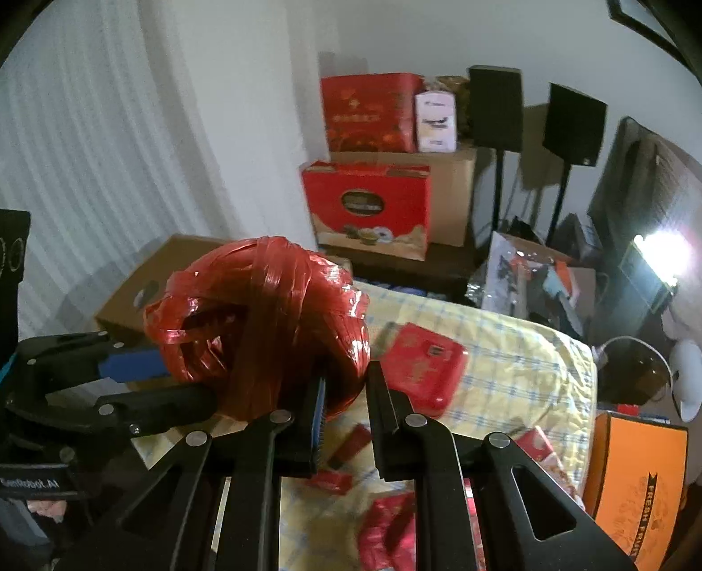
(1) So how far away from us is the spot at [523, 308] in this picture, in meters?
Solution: Around 0.539 m.
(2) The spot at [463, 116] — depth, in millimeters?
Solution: Roughly 628 mm.
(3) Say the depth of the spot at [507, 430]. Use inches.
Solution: The camera is 9.3 in from the spot at [507, 430].
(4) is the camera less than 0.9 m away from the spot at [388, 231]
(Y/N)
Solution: Y
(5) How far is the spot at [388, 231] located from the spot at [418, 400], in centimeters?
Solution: 53.1 cm or so.
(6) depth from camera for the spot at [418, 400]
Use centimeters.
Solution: Approximately 23.1 cm.
